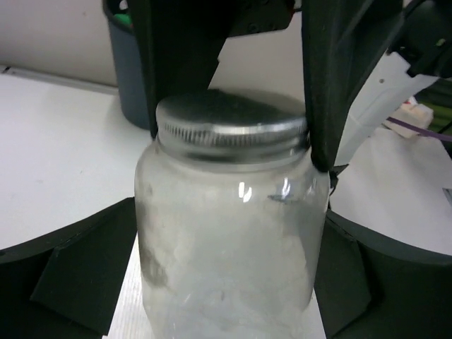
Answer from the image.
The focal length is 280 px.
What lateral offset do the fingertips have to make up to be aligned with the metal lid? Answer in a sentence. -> It's 0.9cm right.
